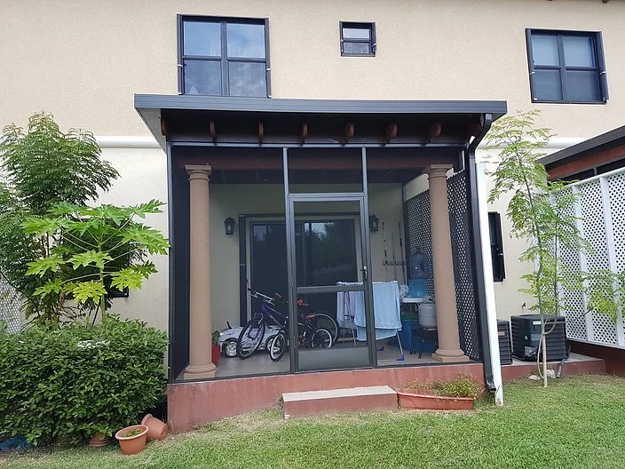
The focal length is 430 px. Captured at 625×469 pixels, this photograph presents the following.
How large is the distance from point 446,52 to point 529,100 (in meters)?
1.55

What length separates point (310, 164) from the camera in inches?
187

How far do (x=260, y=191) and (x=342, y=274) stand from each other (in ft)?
8.45

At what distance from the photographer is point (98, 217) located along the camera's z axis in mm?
3879

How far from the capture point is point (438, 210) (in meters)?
4.82

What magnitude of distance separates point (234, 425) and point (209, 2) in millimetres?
5863

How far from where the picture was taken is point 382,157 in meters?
4.84

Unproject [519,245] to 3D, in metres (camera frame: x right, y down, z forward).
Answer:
(3.19, 0.17, 6.59)

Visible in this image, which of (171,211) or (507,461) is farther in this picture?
(171,211)

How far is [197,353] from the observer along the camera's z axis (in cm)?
428

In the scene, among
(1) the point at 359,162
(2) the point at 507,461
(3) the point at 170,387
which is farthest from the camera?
(1) the point at 359,162

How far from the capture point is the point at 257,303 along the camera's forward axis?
6559 millimetres

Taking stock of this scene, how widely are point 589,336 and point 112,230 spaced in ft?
18.9

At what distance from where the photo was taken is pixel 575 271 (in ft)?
18.0

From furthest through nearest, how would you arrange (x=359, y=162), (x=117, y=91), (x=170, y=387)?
(x=117, y=91) > (x=359, y=162) > (x=170, y=387)

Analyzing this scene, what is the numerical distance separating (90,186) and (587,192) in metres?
5.94

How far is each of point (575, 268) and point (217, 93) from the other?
18.4 feet

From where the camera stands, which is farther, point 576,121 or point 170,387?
point 576,121

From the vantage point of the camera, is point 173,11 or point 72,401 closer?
point 72,401

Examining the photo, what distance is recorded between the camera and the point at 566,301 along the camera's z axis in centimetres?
583

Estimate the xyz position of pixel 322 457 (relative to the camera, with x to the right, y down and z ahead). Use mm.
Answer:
(77, 1672, 3223)

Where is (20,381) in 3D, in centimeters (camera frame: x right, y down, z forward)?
(-238, 120, 350)

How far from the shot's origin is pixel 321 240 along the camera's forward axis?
517cm
